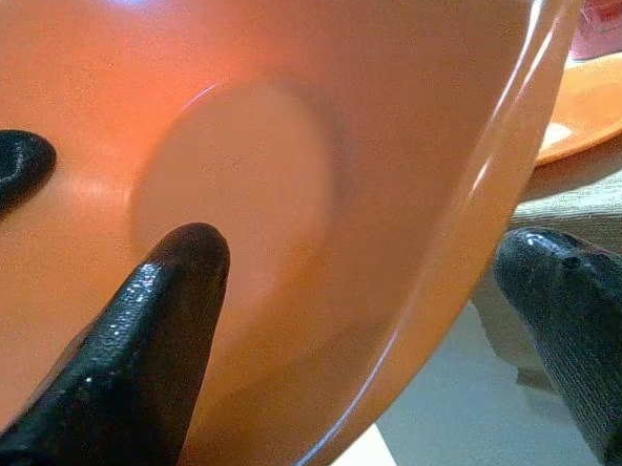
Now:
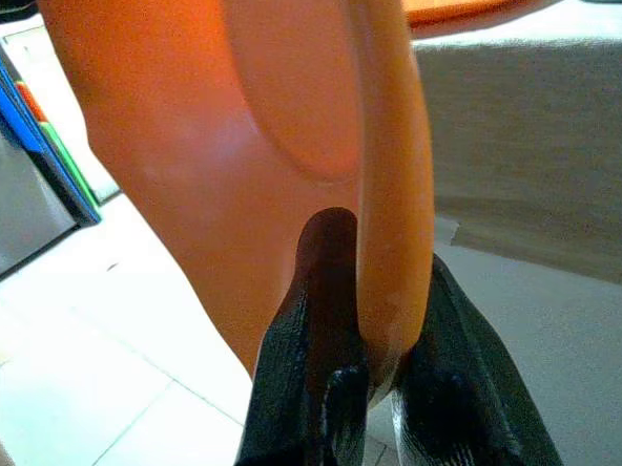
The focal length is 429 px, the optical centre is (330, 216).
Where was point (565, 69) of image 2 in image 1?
out of view
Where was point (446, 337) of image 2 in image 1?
on the gripper
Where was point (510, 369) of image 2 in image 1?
on the gripper
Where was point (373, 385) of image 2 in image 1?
on the gripper
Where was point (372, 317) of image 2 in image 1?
moved
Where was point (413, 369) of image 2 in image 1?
on the gripper
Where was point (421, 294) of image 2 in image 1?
on the gripper
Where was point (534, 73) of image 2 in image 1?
out of view
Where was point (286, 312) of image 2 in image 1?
on the gripper
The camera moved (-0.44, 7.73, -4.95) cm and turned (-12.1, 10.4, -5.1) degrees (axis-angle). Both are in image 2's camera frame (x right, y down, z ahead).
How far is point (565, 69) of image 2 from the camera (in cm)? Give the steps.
Match in image 1: out of view, so can't triangulate
Depth by eye ≈ 26.3 cm
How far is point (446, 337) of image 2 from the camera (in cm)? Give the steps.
Match in image 1: it moves with the camera, so can't triangulate
Depth by eye ≈ 6.1 cm
